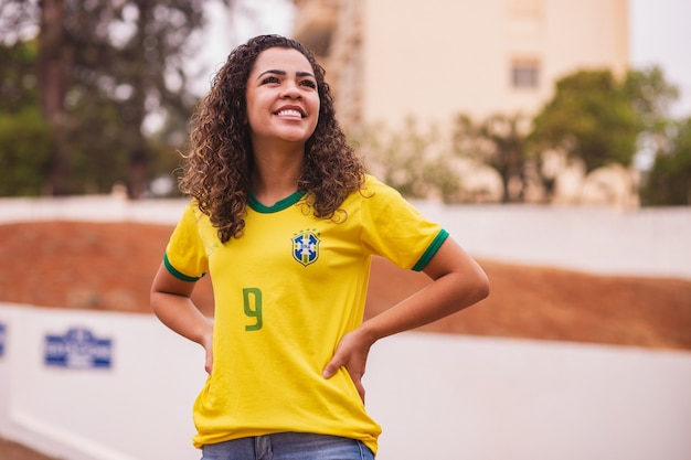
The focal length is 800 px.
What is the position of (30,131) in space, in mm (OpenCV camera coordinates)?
(-7347, -2290, 18609)

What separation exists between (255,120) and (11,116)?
20.9 m

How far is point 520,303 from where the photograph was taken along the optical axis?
12.7m

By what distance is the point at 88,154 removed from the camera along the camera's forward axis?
22.7 meters

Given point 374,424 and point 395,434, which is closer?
point 374,424

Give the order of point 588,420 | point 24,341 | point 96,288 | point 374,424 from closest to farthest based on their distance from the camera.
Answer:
point 374,424 < point 588,420 < point 24,341 < point 96,288

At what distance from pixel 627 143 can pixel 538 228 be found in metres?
3.99

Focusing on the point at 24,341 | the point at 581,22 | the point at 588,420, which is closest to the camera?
the point at 588,420

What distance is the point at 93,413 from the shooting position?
6504 mm

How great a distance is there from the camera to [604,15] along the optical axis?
2825 centimetres

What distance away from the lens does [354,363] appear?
1946mm

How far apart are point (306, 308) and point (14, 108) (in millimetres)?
25011

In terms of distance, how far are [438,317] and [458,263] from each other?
15cm

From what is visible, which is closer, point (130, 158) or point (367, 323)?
point (367, 323)

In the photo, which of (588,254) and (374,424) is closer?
(374,424)

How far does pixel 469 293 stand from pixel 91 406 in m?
5.34

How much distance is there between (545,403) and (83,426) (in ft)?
12.2

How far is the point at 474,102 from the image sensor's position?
2675 centimetres

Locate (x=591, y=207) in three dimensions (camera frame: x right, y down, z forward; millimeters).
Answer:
(5688, -511, 18484)

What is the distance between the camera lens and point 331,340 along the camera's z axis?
6.35 ft

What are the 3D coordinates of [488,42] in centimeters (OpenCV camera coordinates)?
(485, -636, 2706)

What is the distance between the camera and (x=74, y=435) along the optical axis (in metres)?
6.62

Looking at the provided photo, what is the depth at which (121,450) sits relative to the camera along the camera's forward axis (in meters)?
6.29
